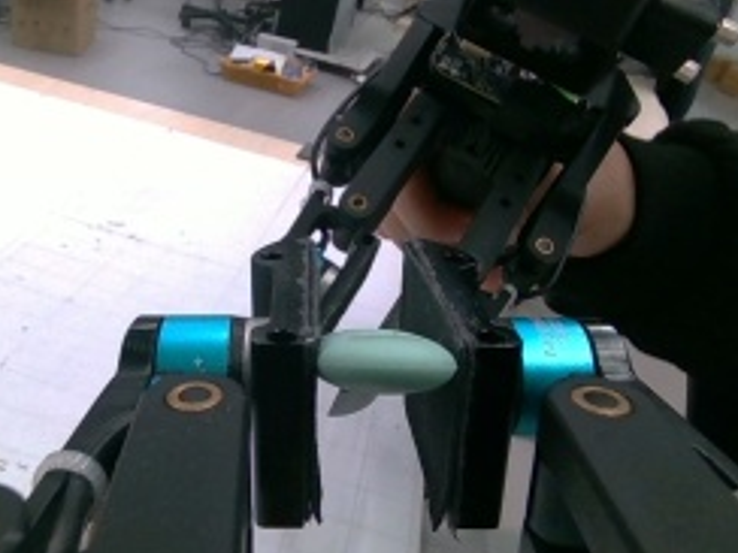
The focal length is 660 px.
Next, the distance between the surface at 539,536 and the surface at 77,321.
A) 13.1cm B) 28.7cm
Answer:
B)
Can you measure the surface at 303,128 to the surface at 137,188?
A) 217.6cm B) 101.2cm
Answer:
A)
Can you tell me whether the surface at 137,188 or the surface at 189,25 is closer to the camera?
A) the surface at 189,25 B) the surface at 137,188
Answer:
B)
Can you measure the surface at 189,25 to the surface at 588,491?
A) 367.7cm B) 83.4cm C) 175.1cm D) 771.9cm
Answer:
A)
Find the depth of the surface at 718,478.
A) 6.8cm B) 4.3cm
Answer:
A)
